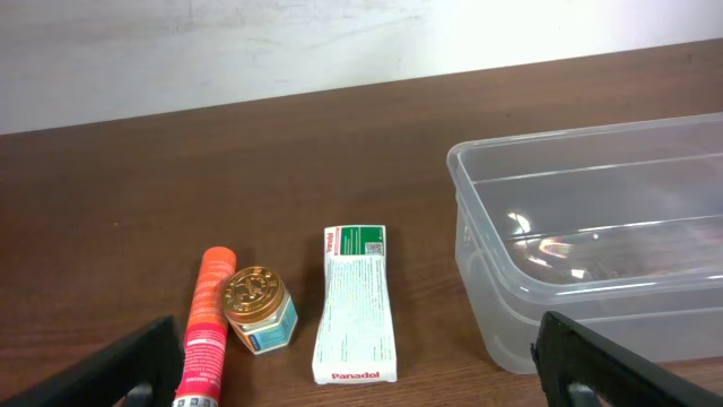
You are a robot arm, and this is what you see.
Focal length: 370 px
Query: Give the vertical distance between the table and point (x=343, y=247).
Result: 31 mm.
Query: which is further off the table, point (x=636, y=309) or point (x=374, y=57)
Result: Point (x=636, y=309).
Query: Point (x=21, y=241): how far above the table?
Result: 0 mm.
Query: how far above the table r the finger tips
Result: 152 mm.
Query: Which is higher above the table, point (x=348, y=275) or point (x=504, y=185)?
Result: Point (x=504, y=185).
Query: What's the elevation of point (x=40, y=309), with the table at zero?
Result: 0 mm.
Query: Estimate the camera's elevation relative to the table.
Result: 239 mm.
